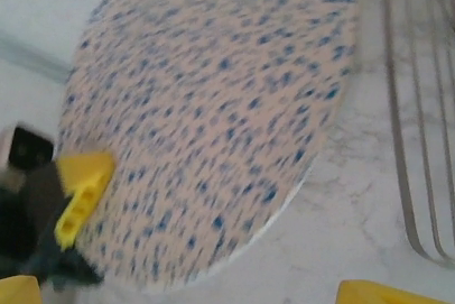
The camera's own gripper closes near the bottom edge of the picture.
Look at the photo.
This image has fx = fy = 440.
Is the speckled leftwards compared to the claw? No
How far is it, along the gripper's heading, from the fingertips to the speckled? 17.1cm
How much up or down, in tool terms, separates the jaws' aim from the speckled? Up by 0.7cm
